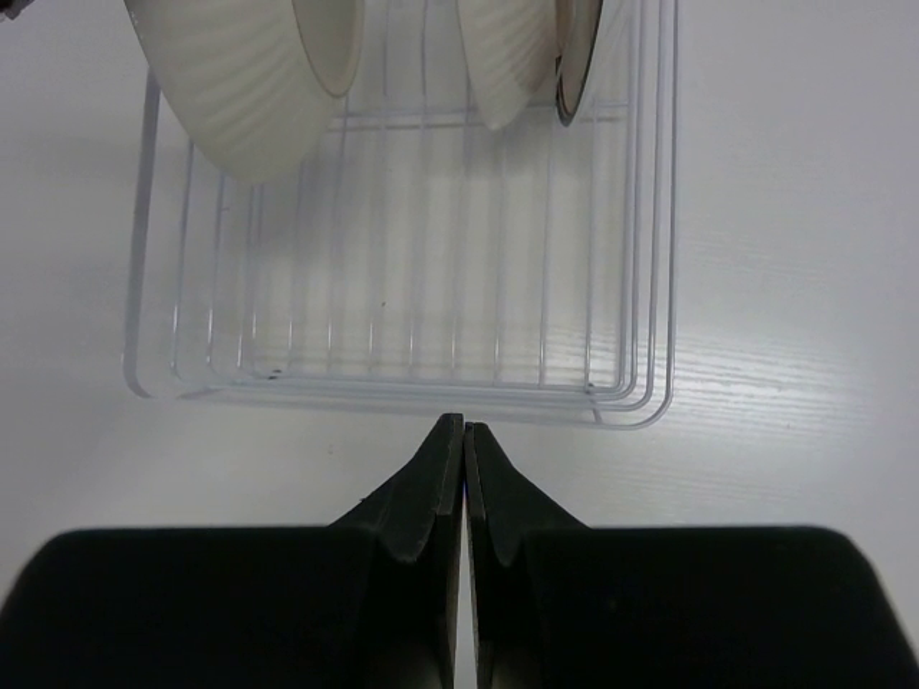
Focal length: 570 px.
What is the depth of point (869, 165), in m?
0.365
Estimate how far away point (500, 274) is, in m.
0.403
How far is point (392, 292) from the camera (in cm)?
41.6
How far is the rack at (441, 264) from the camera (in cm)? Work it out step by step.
True size ~ 41.9 cm
Edges: (135, 210), (672, 214)
Size in pixels = sqrt((672 - 135)**2 + (214 - 210)**2) = 537 px
Distance = focal length * true size / size in pixels = 570 * 41.9 / 537 = 44.5 cm
